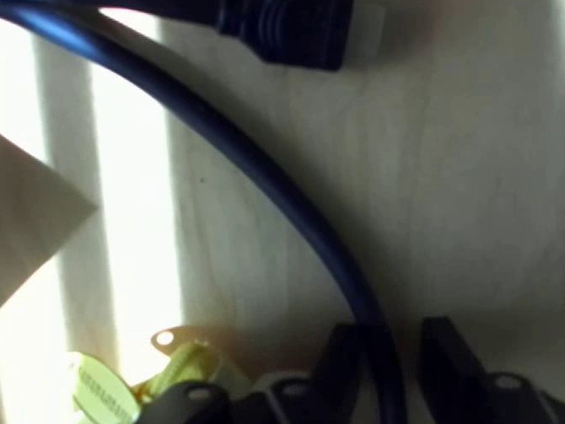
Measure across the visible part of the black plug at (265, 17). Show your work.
Actual size: about 3.1 cm
Opposite edges: (220, 11), (348, 30)
Size in pixels = sqrt((348 - 220)^2 + (30 - 11)^2) = 129 px
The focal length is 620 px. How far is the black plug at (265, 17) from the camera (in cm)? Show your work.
Distance = focal length * actual size / size in pixels = 620 * 3.1 / 129 = 14.9 cm
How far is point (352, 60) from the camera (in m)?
0.16
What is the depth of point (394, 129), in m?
0.17
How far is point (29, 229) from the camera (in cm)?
15.4
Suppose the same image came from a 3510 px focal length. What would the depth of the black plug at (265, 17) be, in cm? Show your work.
Distance = focal length * actual size / size in pixels = 3510 * 3.1 / 129 = 84.3 cm
